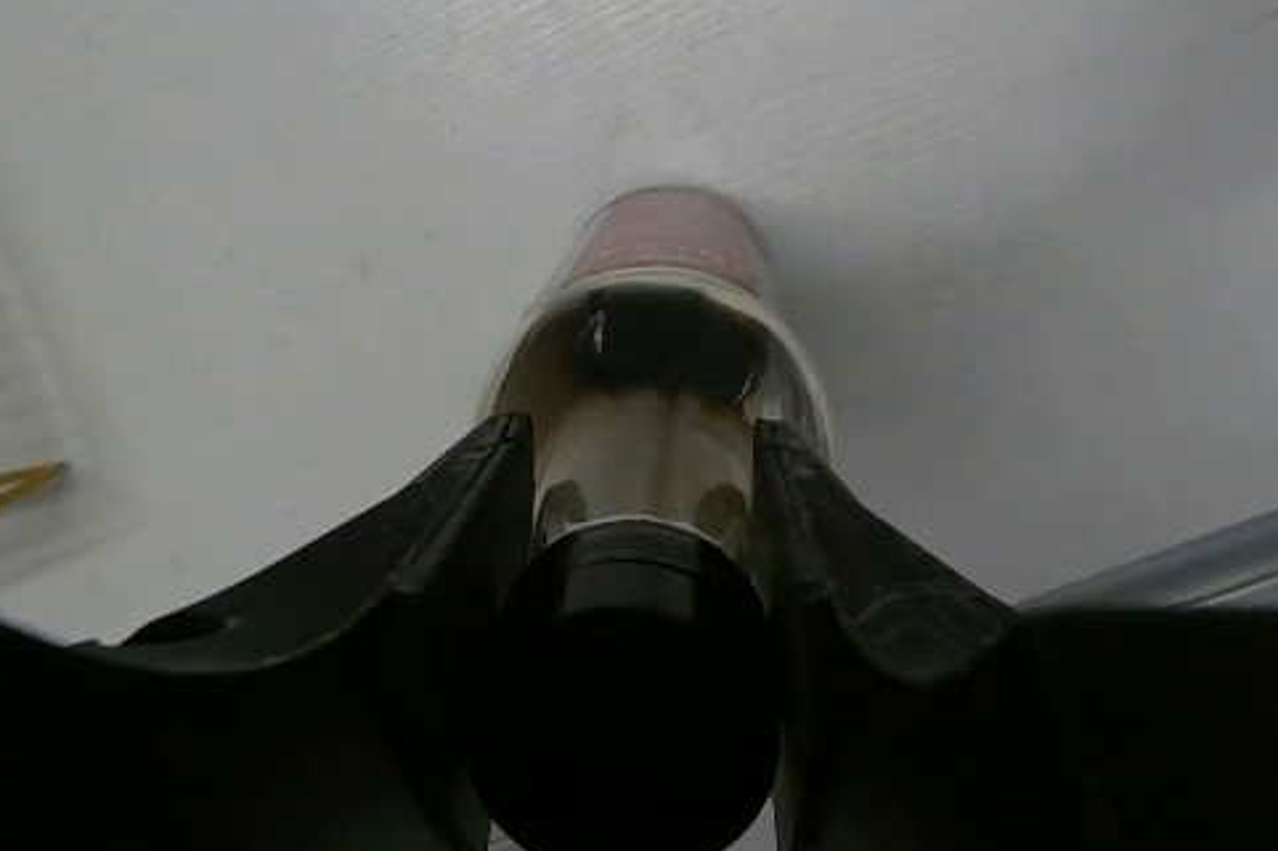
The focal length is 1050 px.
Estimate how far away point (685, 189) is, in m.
0.341
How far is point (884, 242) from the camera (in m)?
0.341
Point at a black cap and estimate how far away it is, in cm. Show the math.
Pixel: (627, 709)
Edge pixels: (481, 699), (772, 699)
Apparent size = 772 - 481 = 291 px
True size ≈ 2.8 cm
Distance = focal length · true size / apparent size = 1050 · 2.8 / 291 = 10.1 cm
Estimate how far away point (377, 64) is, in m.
0.339
